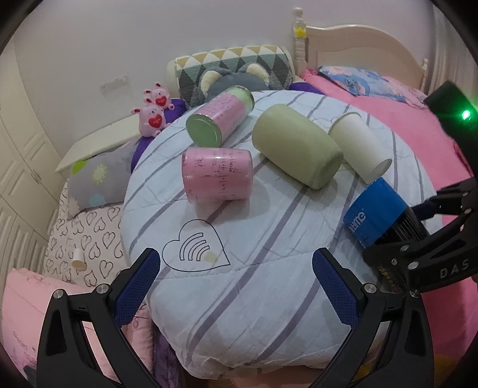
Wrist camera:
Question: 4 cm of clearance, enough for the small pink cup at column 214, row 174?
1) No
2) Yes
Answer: 1

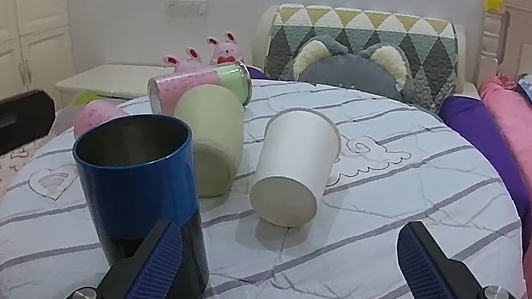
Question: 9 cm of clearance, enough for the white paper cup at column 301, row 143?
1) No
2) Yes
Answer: 2

